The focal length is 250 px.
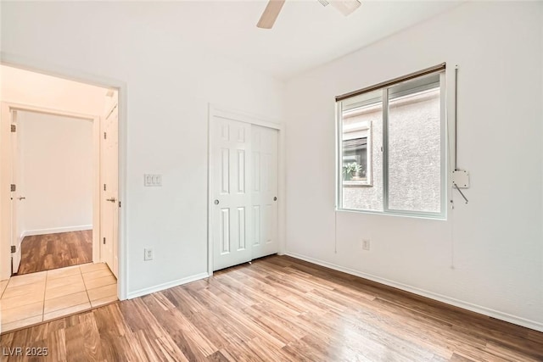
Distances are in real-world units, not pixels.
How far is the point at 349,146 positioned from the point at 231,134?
1525 mm

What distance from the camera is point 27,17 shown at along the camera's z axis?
1.90m

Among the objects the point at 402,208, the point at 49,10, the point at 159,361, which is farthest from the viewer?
the point at 402,208

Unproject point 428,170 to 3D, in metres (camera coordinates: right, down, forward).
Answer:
(1.56, -0.10, 2.49)

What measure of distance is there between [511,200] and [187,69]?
10.7ft

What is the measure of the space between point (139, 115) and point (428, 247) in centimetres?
307

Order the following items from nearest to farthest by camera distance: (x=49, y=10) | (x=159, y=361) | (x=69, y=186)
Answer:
1. (x=159, y=361)
2. (x=49, y=10)
3. (x=69, y=186)

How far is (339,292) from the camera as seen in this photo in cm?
252

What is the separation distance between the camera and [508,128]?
1.99 meters

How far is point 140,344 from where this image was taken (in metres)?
1.70

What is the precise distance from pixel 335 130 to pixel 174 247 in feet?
7.75

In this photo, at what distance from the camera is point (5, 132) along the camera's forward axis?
8.89 feet

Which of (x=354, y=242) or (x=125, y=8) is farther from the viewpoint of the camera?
(x=354, y=242)

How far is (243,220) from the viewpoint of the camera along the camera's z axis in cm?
339

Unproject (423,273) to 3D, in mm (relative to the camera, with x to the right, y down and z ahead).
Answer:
(1483, 901, 2439)

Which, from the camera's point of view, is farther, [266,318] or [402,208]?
[402,208]

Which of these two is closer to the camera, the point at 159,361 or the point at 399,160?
the point at 159,361

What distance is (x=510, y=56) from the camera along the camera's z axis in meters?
1.99

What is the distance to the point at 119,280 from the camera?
2.34 metres

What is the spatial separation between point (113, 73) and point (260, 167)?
6.61ft

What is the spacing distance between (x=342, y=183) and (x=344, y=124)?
0.77 metres

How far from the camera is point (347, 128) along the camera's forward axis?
3205mm

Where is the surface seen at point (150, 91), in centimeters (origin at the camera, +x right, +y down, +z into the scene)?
(-121, -90, 251)
